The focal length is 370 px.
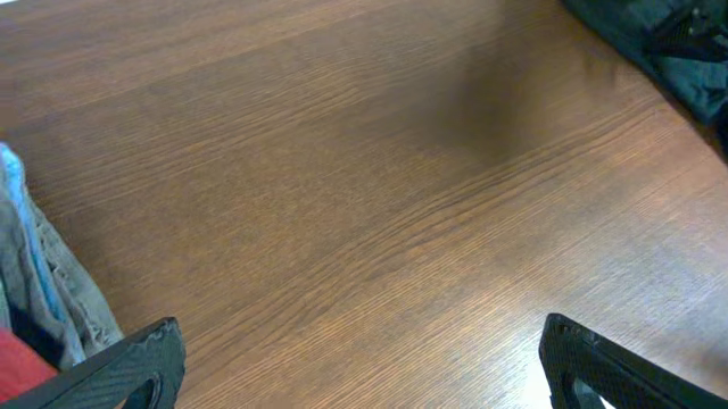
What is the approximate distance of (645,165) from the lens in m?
0.417

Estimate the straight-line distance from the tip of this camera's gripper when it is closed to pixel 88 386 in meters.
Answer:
0.057

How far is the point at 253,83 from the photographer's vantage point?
1.238 ft

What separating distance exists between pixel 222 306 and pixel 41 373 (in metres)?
0.111

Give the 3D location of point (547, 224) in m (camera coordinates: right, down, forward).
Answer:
(0.182, 0.019, 0.368)

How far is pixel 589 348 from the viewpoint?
76 millimetres

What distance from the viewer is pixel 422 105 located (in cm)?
40.1

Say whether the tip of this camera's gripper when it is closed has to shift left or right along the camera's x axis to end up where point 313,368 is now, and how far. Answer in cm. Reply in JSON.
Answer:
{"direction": "left", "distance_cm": 4.0}

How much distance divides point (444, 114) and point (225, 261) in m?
0.266

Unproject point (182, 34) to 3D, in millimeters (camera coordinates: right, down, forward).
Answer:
(-193, -180, 386)

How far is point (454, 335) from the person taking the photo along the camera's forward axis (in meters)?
0.313

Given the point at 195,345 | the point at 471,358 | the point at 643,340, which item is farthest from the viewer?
the point at 643,340

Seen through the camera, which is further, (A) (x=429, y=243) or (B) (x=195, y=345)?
(A) (x=429, y=243)

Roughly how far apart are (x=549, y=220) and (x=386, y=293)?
0.610 ft

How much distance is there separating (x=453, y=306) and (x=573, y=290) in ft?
0.401

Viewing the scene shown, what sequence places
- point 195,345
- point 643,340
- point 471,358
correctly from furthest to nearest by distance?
point 643,340, point 471,358, point 195,345

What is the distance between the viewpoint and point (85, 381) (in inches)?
2.49

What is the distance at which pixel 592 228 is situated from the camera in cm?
37.3

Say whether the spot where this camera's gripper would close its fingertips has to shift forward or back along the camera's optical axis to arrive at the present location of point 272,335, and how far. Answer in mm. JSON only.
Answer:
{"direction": "forward", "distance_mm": 196}

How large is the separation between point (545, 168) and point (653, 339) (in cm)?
18.8

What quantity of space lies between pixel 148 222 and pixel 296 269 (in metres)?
0.131

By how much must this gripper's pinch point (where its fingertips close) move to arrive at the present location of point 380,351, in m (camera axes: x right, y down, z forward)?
(0.013, 0.085, 0.204)

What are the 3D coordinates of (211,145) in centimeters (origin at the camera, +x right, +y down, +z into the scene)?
(-14.5, -5.6, 34.5)

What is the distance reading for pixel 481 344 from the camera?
313 millimetres

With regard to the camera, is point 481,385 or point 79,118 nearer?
point 481,385

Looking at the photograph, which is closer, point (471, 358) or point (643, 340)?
point (471, 358)

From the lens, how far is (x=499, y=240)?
0.353 metres
